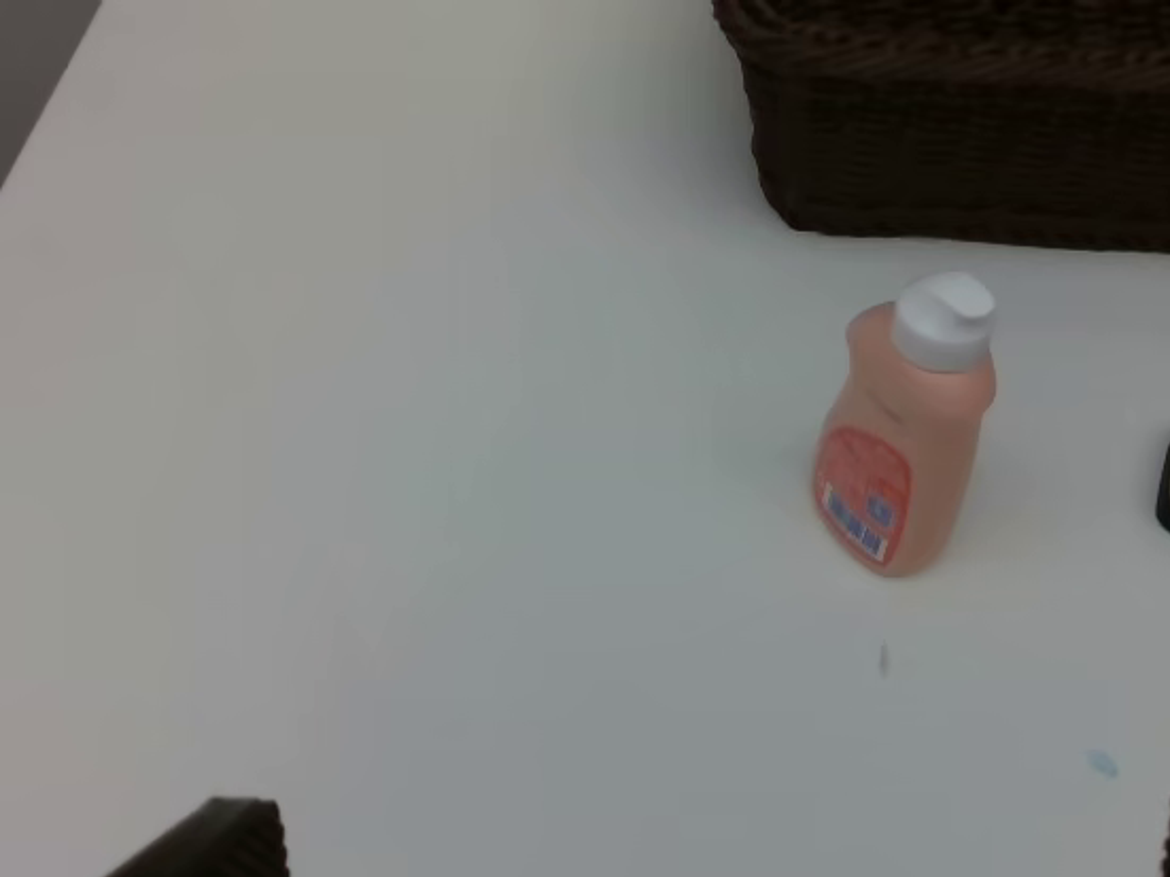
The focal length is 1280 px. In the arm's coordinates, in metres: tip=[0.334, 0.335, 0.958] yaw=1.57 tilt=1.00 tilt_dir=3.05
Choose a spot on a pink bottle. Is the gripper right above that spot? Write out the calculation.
Pink bottle: at (903, 436)
Where the gripper would land: below the picture
Gap right in the picture ≈ 0.082 m
Gap up in the picture ≈ 0.179 m
Picture right, in the arm's axes = (cos(yaw), sin(yaw)) = (cos(1.57), sin(1.57)) = (0.001, 1.000)
Picture up, in the arm's axes = (-sin(yaw), cos(yaw)) = (-1.000, 0.001)
Move = gap right * picture right + gap up * picture up = 0.082 * (0.001, 1.000) + 0.179 * (-1.000, 0.001) = (-0.179, 0.082) m
Target = tip + move = (0.334, 0.335) + (-0.179, 0.082) = (0.155, 0.417) m
Distance to move = sqrt((-0.179)^2 + 0.082^2) = 0.197 m
Lined up (within 0.02 m)? 0.197 >= 0.02, so no
